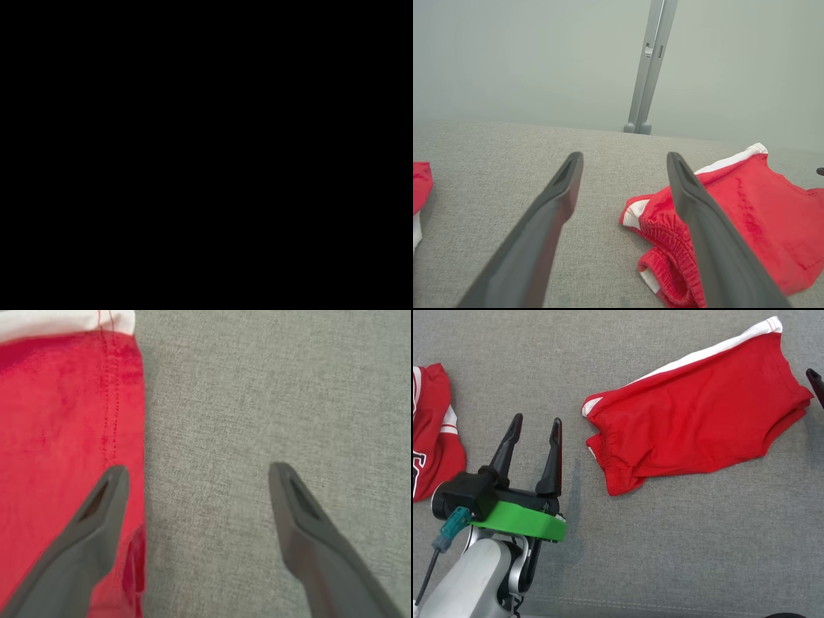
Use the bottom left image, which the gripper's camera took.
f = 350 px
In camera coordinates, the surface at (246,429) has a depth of 16.6 cm.
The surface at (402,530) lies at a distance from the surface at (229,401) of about 9.3 cm.
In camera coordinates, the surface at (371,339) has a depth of 19.5 cm.
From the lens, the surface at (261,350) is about 18.9 cm away.
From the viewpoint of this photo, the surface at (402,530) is 14.7 cm away.
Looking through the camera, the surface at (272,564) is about 14.1 cm away.
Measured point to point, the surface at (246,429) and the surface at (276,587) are 7.0 cm apart.
